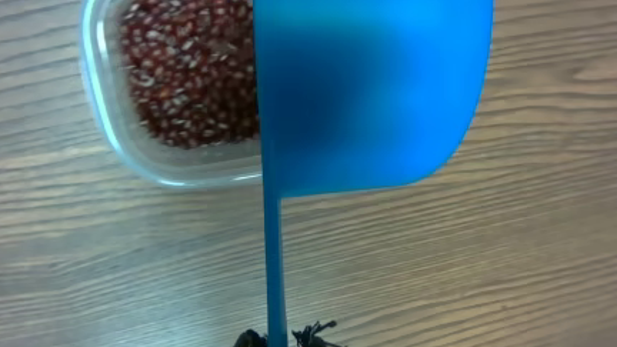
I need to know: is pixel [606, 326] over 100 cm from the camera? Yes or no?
No
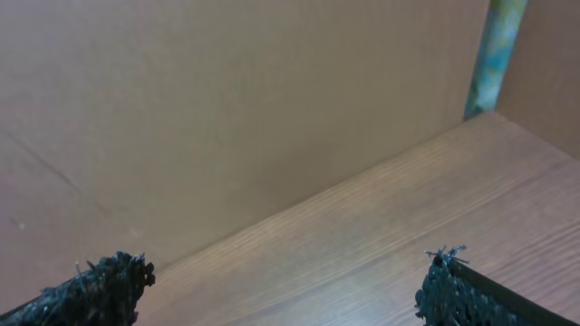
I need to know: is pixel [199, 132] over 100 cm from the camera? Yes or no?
No
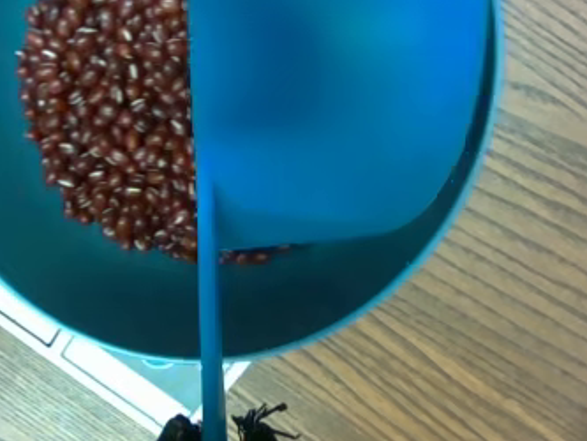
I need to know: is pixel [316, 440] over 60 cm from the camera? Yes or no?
No
